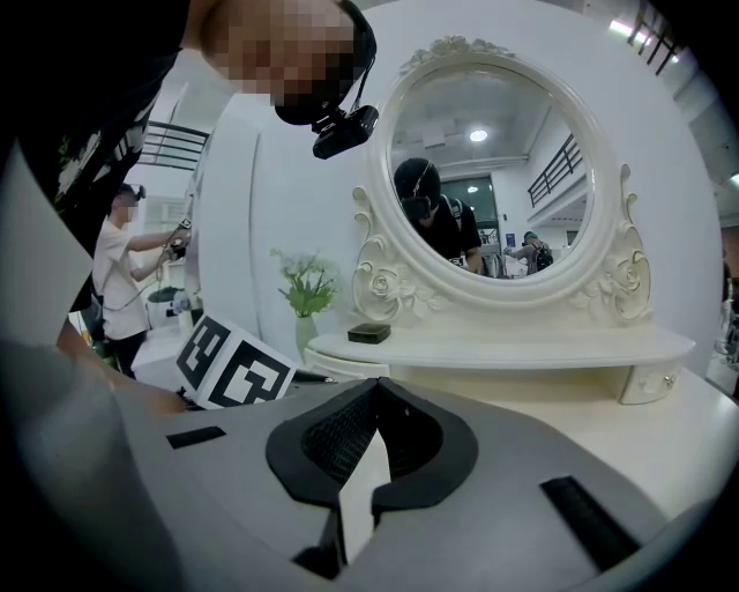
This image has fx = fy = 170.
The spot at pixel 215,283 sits 58.8 centimetres from the camera.
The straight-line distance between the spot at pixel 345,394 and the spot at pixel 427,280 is 27.1 centimetres.
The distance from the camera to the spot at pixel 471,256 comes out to 28.8 centimetres.
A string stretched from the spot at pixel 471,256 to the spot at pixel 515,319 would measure 13.8 centimetres.
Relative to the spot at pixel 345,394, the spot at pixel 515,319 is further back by 17.0 centimetres.
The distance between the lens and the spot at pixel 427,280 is 31.6 centimetres.
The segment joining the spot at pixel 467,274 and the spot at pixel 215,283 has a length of 88.3 centimetres.
